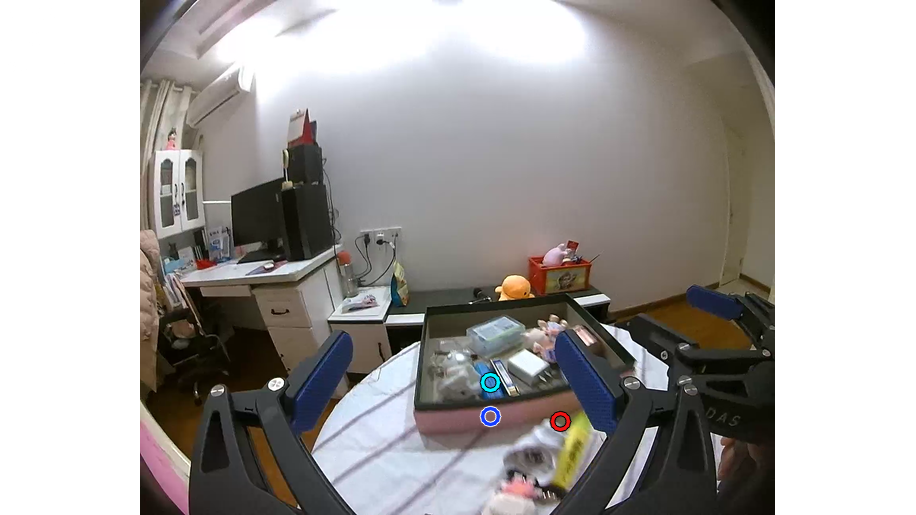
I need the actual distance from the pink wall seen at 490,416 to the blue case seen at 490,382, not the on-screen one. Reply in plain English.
About 2.7 in apart.
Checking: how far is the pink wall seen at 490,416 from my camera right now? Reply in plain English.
Around 8.9 in.
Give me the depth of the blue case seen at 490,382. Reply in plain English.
Around 11.5 in.
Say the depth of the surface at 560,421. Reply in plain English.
Approximately 8.9 in.
